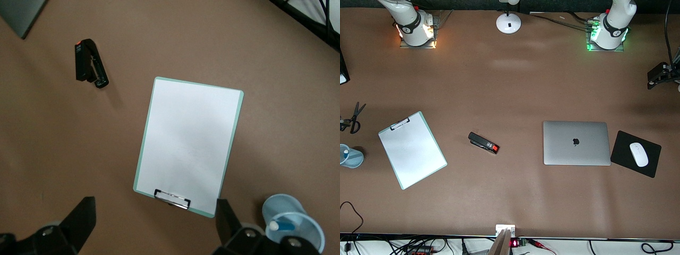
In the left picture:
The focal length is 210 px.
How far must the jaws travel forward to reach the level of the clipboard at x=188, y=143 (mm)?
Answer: 339 millimetres.
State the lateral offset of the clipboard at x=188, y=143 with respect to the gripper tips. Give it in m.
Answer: Right by 0.057 metres.
